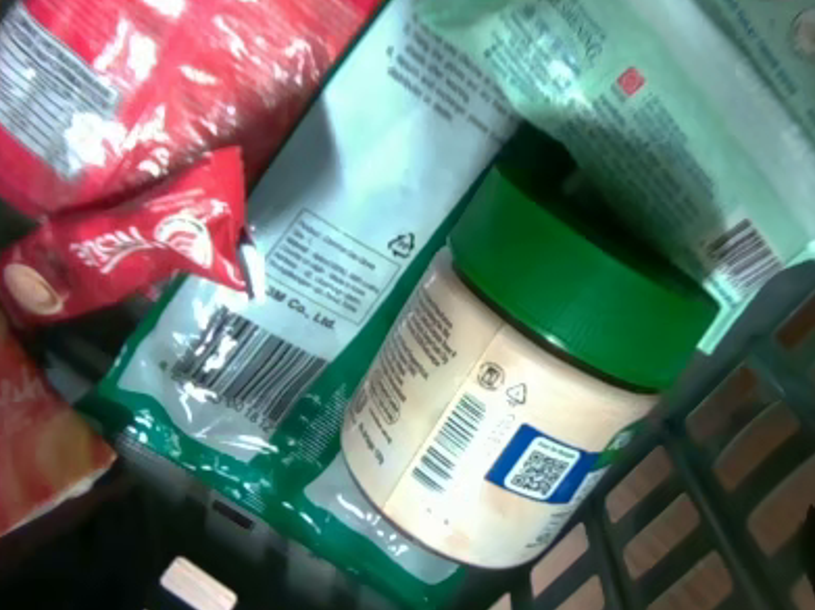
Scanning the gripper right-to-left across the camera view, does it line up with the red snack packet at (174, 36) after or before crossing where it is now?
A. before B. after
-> B
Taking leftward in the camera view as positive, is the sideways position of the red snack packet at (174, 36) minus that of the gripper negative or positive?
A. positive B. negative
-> A
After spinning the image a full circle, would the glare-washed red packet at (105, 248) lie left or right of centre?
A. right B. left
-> B
